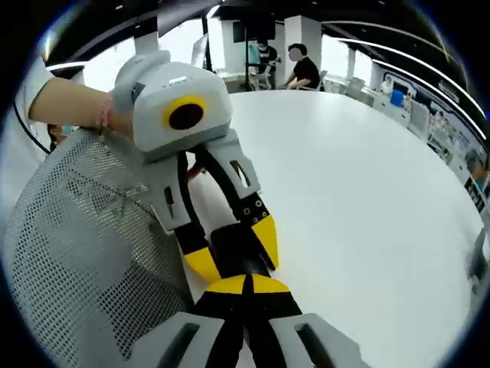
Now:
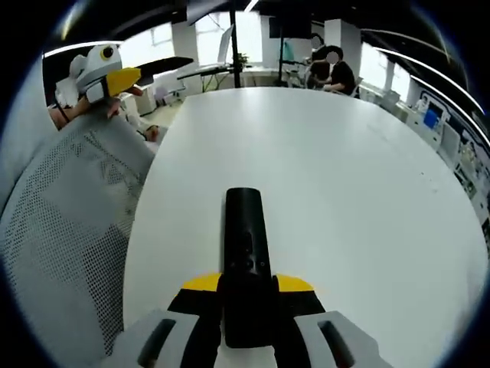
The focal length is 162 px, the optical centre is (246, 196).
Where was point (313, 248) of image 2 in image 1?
[347, 228]
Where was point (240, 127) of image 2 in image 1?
[243, 136]
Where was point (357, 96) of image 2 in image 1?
[323, 88]
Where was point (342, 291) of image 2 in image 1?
[376, 253]
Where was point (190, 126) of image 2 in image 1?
hidden
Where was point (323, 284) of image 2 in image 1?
[363, 251]
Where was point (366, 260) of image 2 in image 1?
[382, 228]
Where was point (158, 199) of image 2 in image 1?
hidden
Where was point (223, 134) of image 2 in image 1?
hidden
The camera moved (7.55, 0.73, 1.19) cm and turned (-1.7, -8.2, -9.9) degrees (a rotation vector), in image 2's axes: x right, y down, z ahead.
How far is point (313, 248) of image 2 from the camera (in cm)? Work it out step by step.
Match in image 1: (347, 228)
Lens distortion: too large to triangulate
Depth: about 13.8 cm
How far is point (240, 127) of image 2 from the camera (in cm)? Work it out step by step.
Match in image 1: (243, 136)
Lens distortion: too large to triangulate
Depth: about 30.9 cm
